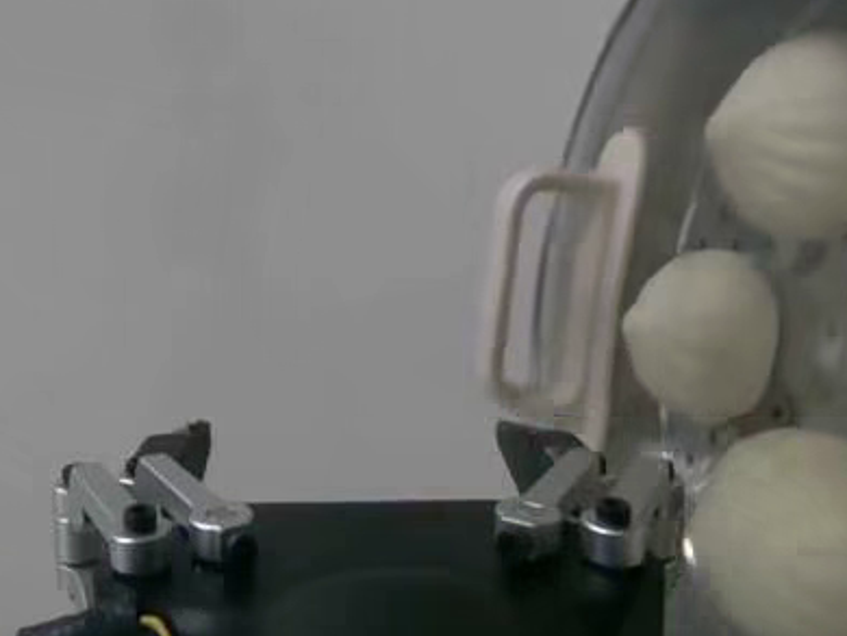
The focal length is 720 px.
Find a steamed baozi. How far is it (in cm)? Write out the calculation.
Pixel: (819, 120)
Edge pixels: (816, 33), (816, 237)
Span in the image = 237 − 33 = 204 px
Actual span ≈ 7.5 cm
Distance = focal length × actual span / span in the image = 720 × 7.5 / 204 = 26.5 cm
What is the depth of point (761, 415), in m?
0.304
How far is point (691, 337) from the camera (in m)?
0.309
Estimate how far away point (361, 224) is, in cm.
55.9
